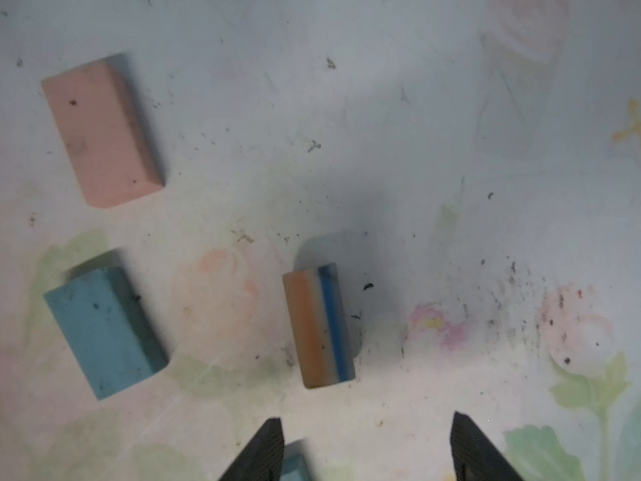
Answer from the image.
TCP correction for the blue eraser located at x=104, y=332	0.101 m left, 0.015 m up.
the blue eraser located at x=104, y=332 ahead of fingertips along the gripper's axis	0.026 m.
